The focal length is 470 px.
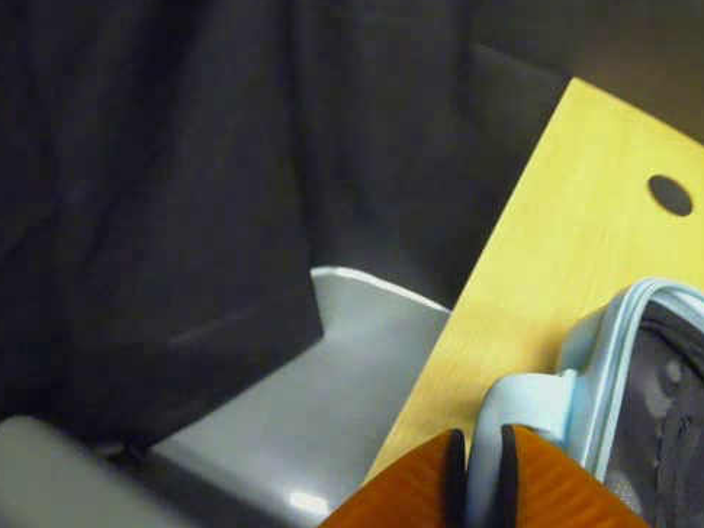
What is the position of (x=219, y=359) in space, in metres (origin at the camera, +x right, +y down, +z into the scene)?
(-0.273, 0.211, 0.895)

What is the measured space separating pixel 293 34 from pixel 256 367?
746 mm

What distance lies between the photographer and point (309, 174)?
78.6 cm

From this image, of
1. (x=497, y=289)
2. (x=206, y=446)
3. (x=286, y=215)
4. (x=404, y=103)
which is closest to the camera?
(x=497, y=289)

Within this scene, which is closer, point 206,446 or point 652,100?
point 652,100

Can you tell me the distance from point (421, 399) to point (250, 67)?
469 mm

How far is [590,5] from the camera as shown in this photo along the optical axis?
389 millimetres

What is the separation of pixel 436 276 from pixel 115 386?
28.54 inches

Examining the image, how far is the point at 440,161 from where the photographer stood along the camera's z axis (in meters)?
0.715

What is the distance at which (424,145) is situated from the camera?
2.281ft

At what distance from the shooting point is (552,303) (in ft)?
0.996

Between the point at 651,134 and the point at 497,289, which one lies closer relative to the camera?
the point at 497,289

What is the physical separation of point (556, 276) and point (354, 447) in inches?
30.33

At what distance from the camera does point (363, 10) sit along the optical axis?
0.508m

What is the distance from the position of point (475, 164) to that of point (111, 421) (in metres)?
0.875

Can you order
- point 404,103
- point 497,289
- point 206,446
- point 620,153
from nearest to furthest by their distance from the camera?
point 497,289 < point 620,153 < point 404,103 < point 206,446

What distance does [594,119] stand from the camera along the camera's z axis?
0.437 m

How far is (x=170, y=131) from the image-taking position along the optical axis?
512 mm

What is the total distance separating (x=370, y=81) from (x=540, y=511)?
2.086 ft

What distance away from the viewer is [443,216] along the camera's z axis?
83.0cm

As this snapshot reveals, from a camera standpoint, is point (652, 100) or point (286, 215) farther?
point (286, 215)

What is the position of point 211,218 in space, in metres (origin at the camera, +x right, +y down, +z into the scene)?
(-0.209, -0.072, 0.657)

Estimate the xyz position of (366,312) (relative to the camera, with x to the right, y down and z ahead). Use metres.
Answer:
(0.032, 0.133, 1.121)
